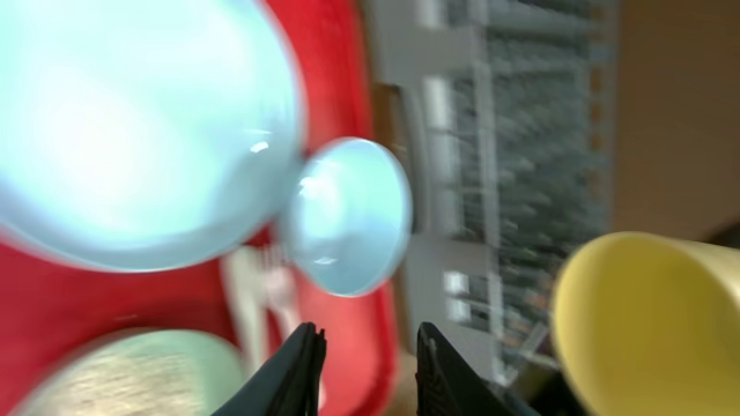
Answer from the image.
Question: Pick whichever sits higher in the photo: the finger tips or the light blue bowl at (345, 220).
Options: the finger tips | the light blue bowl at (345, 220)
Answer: the light blue bowl at (345, 220)

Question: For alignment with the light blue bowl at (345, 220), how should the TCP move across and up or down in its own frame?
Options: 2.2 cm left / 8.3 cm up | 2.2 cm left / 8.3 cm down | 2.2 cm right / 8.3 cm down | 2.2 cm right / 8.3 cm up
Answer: 2.2 cm left / 8.3 cm down

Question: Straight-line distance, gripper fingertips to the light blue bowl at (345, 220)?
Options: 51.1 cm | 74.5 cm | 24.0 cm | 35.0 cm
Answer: 24.0 cm

